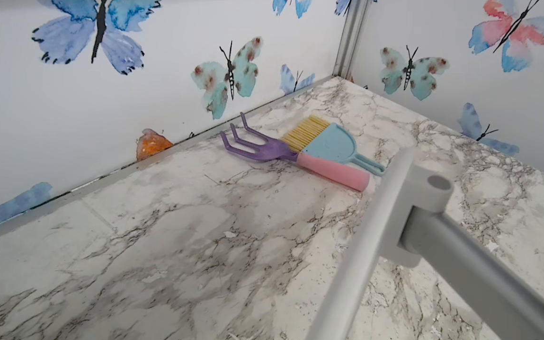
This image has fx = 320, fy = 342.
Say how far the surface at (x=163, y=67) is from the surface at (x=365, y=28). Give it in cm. 51.8 cm.
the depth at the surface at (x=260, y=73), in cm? 58.4 cm.
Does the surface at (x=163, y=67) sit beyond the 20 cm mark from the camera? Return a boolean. True
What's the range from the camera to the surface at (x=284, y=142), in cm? 48.8 cm.
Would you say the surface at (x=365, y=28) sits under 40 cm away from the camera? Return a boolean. False
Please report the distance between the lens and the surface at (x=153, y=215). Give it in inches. 13.7 in.
